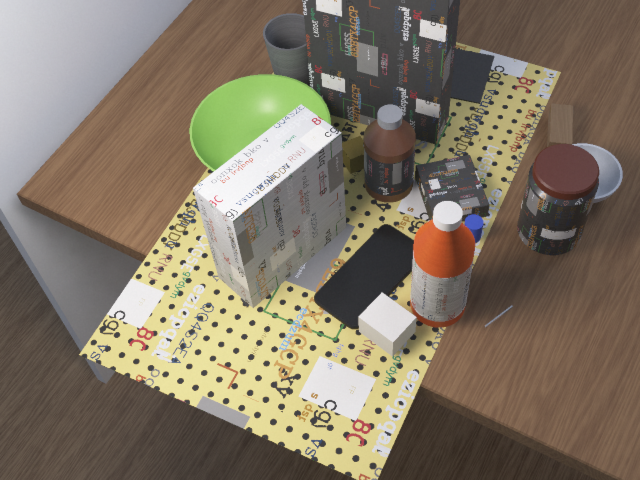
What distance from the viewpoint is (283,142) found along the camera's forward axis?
3.236 feet

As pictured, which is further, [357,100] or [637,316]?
[357,100]

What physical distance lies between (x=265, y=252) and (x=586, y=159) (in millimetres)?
388

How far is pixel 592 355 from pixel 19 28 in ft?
2.723

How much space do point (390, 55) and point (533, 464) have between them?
868 millimetres

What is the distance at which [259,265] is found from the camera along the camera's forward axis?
1032mm

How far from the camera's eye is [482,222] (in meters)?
1.100

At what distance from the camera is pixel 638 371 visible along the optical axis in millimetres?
1013

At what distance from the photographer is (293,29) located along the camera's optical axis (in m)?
1.247

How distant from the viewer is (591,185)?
100.4cm

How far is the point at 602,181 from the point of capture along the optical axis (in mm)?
1158

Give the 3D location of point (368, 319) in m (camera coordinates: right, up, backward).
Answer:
(0.056, -0.093, -1.028)

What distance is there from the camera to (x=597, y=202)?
1148mm

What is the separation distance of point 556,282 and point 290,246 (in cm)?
33.0

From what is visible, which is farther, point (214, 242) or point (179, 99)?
point (179, 99)

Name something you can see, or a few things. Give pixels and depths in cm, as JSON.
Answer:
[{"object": "bottle", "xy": [389, 156], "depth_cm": 108.6}]

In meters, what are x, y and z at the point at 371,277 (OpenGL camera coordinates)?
(0.064, -0.046, -1.092)

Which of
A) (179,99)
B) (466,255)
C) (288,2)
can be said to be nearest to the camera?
(466,255)
